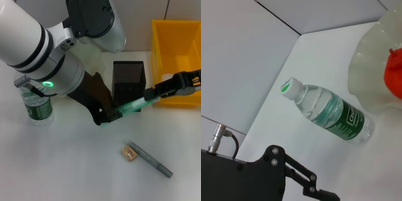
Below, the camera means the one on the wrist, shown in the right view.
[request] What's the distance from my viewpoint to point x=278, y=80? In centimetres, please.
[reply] Approximately 86.6 centimetres.
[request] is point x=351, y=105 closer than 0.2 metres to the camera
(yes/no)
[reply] no
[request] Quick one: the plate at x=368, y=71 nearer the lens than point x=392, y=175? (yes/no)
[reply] no
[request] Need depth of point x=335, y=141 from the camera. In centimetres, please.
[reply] About 50.9 centimetres.
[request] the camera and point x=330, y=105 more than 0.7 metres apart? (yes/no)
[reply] no
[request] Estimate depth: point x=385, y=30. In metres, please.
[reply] It's about 0.479 metres away.
